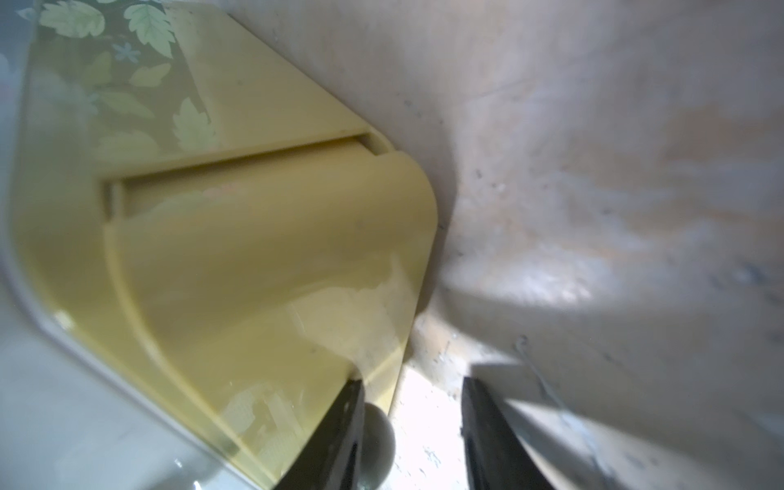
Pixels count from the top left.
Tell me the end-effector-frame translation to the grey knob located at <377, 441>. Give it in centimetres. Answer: left by 1.0 cm / down by 1.6 cm / back by 0.5 cm
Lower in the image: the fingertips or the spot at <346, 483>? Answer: the spot at <346, 483>
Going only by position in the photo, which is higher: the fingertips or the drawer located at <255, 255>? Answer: the drawer located at <255, 255>
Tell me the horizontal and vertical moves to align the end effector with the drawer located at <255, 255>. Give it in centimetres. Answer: left by 2.8 cm / up by 6.3 cm
